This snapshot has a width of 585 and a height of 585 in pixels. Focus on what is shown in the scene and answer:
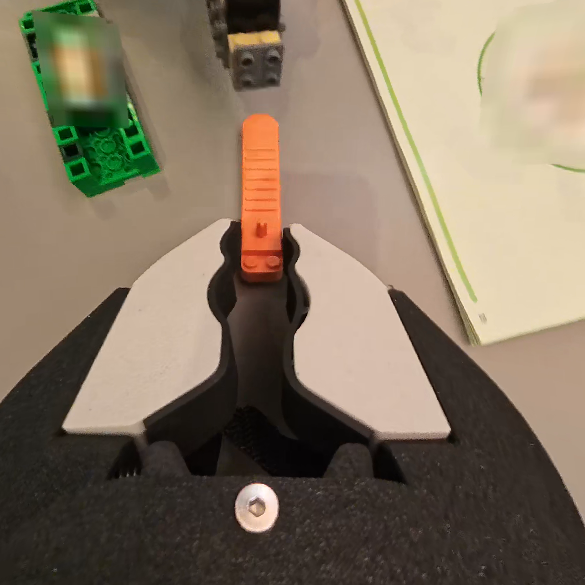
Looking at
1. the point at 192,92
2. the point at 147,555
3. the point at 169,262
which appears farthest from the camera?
the point at 192,92

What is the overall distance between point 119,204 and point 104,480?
0.117 metres

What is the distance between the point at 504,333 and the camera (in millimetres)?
148

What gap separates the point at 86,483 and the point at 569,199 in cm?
19.3

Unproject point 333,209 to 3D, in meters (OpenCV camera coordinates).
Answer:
(0.016, -0.036, 0.152)

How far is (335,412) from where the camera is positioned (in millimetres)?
69

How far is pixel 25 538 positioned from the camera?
0.155ft

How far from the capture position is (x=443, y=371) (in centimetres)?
7.8

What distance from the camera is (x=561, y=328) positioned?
0.154 m

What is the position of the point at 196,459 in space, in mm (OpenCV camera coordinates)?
(-34, 57, 131)

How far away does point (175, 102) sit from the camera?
0.153 meters

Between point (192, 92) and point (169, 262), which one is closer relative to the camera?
point (169, 262)

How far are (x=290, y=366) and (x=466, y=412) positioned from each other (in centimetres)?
3.2

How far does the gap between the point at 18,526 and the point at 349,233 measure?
0.130 m

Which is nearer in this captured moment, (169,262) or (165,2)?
(169,262)

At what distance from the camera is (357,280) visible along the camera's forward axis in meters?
0.100

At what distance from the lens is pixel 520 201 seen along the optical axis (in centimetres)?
15.9
